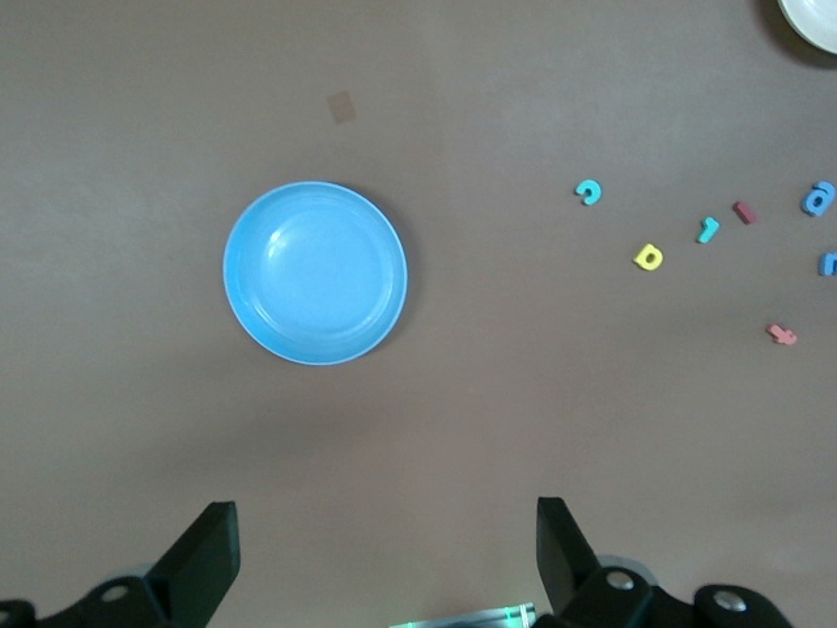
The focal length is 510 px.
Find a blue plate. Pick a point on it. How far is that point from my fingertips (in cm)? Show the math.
Where the fingertips would meet: at (390, 511), depth ≈ 16.4 cm
Blue plate: at (315, 262), depth ≈ 56.3 cm
Ahead = object depth - fingertip depth = 56.3 - 16.4 = 39.9 cm
Right of the fingertips ≈ -10.8 cm
Down from the fingertips ≈ -12.6 cm
Distance = √(ahead² + right² + down²) = √(39.9² + (-10.8)² + (-12.6)²) = 43.2 cm
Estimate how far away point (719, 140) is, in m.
0.537
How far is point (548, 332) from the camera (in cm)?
58.2
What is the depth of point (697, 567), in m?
0.643
